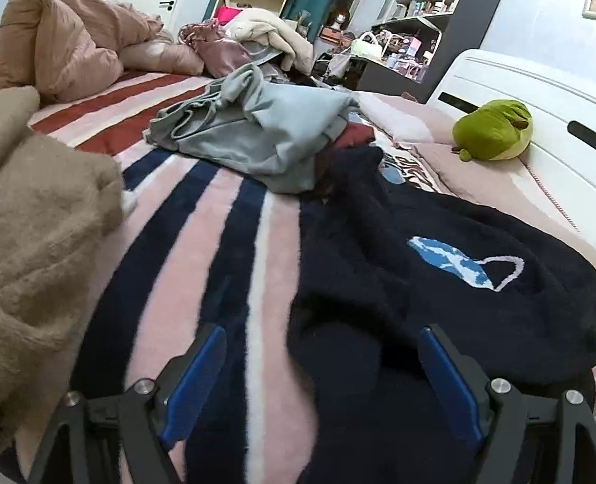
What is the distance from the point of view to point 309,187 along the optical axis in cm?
34.6

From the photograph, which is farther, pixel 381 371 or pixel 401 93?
pixel 401 93

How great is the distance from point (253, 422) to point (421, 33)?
240.2 centimetres

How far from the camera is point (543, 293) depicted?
0.833ft

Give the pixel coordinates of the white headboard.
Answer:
(581, 153)

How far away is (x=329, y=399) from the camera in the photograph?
12.9cm

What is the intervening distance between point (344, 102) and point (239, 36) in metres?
1.503

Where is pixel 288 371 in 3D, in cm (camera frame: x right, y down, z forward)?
(-0.7, 7.9, 16.4)

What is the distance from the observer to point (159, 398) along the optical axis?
6.6 centimetres

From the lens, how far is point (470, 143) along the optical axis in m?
0.672

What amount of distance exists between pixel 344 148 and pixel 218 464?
1.179 ft

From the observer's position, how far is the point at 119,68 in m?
0.553

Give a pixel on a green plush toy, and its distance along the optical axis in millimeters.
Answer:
(495, 130), 617 millimeters

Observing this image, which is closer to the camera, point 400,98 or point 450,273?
point 450,273

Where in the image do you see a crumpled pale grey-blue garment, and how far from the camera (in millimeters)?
[258, 135], 341 millimeters

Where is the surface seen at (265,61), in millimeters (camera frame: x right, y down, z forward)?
(-223, -1127, 1533)

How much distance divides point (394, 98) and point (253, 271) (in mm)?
1330

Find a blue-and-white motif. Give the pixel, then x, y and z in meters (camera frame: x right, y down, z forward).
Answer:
[453, 261], at (0.202, 0.025, 0.335)

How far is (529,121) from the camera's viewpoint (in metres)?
0.619

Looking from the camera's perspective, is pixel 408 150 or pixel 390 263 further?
pixel 408 150

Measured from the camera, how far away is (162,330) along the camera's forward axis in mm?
157
